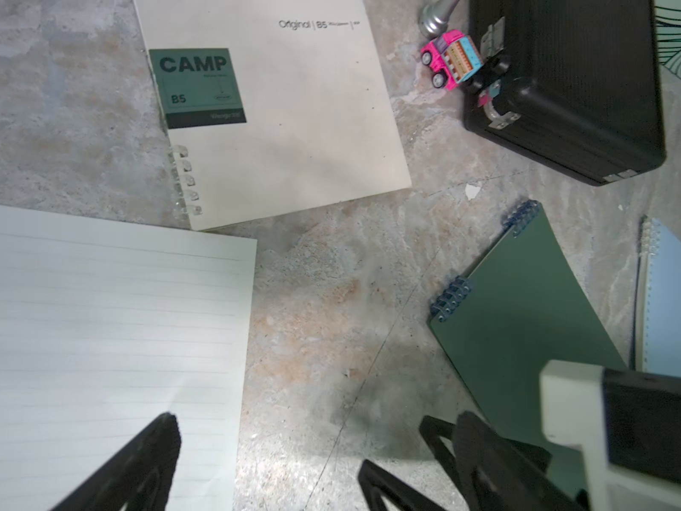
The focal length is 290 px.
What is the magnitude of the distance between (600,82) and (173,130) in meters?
0.378

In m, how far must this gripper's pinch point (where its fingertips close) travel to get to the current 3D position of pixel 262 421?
0.124

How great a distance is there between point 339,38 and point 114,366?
11.62 inches

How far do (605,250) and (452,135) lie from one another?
245 mm

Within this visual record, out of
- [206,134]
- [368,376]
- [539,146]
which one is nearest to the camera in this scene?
[206,134]

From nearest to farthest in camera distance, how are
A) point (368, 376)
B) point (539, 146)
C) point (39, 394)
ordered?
point (39, 394)
point (368, 376)
point (539, 146)

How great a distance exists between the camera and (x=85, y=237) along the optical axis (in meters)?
0.164

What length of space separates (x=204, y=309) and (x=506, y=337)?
0.279 meters

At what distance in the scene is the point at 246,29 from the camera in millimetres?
224

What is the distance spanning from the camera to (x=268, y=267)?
8.23 inches

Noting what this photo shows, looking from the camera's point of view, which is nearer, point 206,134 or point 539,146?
point 206,134

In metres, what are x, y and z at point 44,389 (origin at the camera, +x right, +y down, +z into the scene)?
(-0.169, 0.072, 0.147)

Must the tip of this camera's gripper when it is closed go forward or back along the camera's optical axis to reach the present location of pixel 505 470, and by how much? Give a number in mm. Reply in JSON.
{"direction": "back", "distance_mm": 22}

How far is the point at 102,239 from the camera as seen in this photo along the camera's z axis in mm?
168

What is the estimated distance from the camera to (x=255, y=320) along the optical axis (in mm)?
200

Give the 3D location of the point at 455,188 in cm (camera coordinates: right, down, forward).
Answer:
(11.0, -6.0, 29.2)

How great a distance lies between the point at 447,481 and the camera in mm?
250

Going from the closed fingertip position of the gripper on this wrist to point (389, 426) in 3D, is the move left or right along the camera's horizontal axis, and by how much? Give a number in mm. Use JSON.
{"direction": "right", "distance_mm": 47}

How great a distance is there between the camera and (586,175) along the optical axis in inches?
13.75

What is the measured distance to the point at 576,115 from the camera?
0.275m

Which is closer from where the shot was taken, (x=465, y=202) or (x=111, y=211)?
(x=111, y=211)

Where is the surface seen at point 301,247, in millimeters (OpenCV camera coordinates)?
(-32, -6, 221)

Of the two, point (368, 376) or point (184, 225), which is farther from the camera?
point (368, 376)

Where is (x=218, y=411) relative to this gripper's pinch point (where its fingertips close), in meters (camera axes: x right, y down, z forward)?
(-0.073, 0.044, 0.087)

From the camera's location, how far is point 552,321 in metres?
0.321

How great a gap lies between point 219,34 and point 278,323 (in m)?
0.211

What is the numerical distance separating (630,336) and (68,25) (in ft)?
1.988
